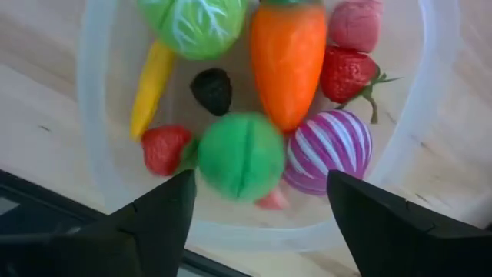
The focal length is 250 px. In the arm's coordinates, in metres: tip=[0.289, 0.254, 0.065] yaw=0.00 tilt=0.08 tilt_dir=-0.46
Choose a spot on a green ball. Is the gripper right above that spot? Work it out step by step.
Green ball: pixel (241, 156)
Spot straight below the gripper: (263, 160)
Error right in the image ~ -0.011 m
Error up in the image ~ 0.002 m
Image right, in the arm's axes = (cos(yaw), sin(yaw)) = (cos(0.00), sin(0.00)) = (1.000, 0.000)
Image up, in the arm's axes = (-sin(yaw), cos(yaw)) = (0.000, 1.000)
Move = error right * image right + error up * image up = -0.011 * (1.000, 0.000) + 0.002 * (0.000, 1.000) = (-0.011, 0.002) m
Goal = tip + move = (0.289, 0.254) + (-0.011, 0.002) = (0.278, 0.256) m
Distance to move = sqrt((-0.011)**2 + 0.002**2) = 0.011 m
Lined up (within 0.02 m)? 0.011 < 0.02, so yes
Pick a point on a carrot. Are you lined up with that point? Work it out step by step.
Carrot: pixel (286, 58)
Spot straight below the gripper: (263, 160)
Error right in the image ~ 0.013 m
Error up in the image ~ 0.048 m
Image right, in the arm's axes = (cos(yaw), sin(yaw)) = (cos(0.00), sin(0.00)) = (1.000, 0.000)
Image up, in the arm's axes = (-sin(yaw), cos(yaw)) = (0.000, 1.000)
Move = error right * image right + error up * image up = 0.013 * (1.000, 0.000) + 0.048 * (0.000, 1.000) = (0.013, 0.048) m
Goal = tip + move = (0.289, 0.254) + (0.013, 0.048) = (0.302, 0.302) m
Distance to move = sqrt(0.013**2 + 0.048**2) = 0.050 m
Lined up (within 0.02 m)? 0.050 >= 0.02, so no
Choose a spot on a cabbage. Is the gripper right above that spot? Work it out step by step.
Cabbage: pixel (196, 22)
Spot straight below the gripper: (263, 160)
Error right in the image ~ -0.031 m
Error up in the image ~ 0.064 m
Image right, in the arm's axes = (cos(yaw), sin(yaw)) = (cos(0.00), sin(0.00)) = (1.000, 0.000)
Image up, in the arm's axes = (-sin(yaw), cos(yaw)) = (0.000, 1.000)
Move = error right * image right + error up * image up = -0.031 * (1.000, 0.000) + 0.064 * (0.000, 1.000) = (-0.031, 0.064) m
Goal = tip + move = (0.289, 0.254) + (-0.031, 0.064) = (0.258, 0.318) m
Distance to move = sqrt((-0.031)**2 + 0.064**2) = 0.071 m
Lined up (within 0.02 m)? 0.071 >= 0.02, so no
